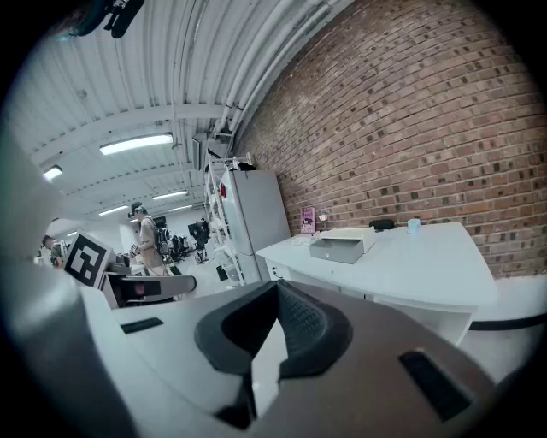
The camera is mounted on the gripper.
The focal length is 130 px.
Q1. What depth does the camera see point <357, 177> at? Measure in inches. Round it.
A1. 31 in

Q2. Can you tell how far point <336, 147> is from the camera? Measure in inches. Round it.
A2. 34 in

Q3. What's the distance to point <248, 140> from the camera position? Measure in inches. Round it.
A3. 77 in

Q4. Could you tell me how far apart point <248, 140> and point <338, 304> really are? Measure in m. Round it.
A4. 2.37 m

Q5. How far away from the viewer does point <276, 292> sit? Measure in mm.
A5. 98 mm

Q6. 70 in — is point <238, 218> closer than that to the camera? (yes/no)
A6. yes

